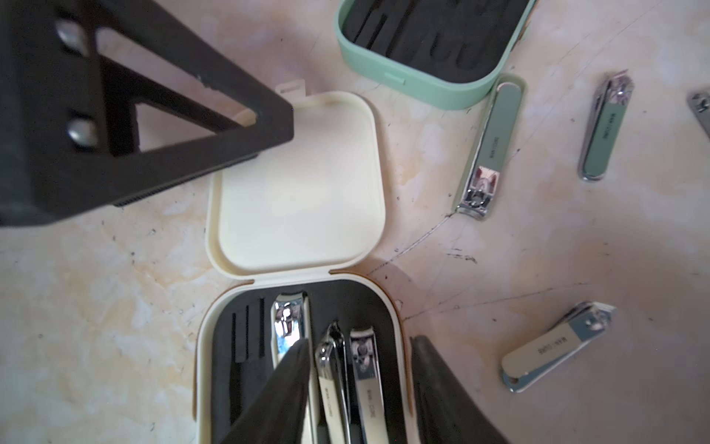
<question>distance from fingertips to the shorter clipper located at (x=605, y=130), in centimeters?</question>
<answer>About 17.4 centimeters from the shorter clipper located at (x=605, y=130).</answer>
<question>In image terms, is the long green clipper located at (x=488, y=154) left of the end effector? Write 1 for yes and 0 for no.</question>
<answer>0</answer>
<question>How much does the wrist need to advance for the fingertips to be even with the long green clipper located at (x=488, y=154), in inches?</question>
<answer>3.0 inches.</answer>
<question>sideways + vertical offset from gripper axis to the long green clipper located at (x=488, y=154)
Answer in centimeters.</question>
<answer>In the gripper frame, pointing the fingers straight at the long green clipper located at (x=488, y=154) calls for a shift of 7.3 centimeters right and 5.7 centimeters up.</answer>
